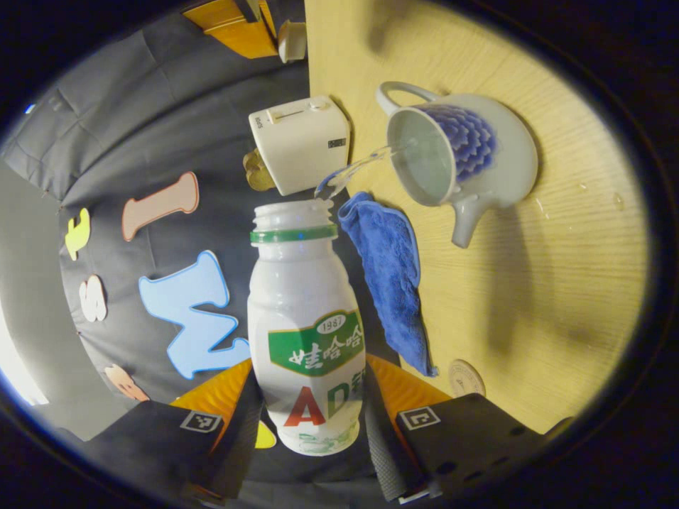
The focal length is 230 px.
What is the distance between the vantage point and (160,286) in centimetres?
49.6

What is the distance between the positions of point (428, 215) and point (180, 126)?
31.87 inches

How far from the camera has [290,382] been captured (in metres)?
0.085

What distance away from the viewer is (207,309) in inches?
20.14

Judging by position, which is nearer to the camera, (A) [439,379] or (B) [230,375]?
(B) [230,375]

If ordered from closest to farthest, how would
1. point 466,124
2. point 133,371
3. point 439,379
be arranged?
point 466,124 < point 439,379 < point 133,371

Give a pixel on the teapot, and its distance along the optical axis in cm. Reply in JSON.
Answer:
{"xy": [461, 166], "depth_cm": 7.9}

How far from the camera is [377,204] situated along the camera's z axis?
359 mm

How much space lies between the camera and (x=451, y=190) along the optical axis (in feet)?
0.298

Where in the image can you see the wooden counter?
(546, 283)

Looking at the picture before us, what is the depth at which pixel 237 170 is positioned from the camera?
1.777ft

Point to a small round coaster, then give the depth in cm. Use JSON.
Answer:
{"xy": [465, 378], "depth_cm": 22.4}

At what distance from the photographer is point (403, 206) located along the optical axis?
0.320 metres

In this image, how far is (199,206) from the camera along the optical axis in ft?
1.720

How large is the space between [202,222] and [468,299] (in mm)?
611

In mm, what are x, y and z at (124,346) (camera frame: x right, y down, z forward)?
(-737, 375, 460)

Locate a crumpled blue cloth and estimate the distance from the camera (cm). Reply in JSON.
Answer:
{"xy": [386, 269], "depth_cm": 40.4}

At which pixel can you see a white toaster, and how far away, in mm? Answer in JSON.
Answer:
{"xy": [301, 141], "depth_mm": 323}

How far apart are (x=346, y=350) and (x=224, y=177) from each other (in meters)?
0.617

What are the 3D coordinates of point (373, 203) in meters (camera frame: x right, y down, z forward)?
(0.058, -0.097, 0.370)

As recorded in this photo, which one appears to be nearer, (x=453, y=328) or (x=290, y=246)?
(x=290, y=246)

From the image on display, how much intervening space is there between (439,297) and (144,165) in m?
0.919
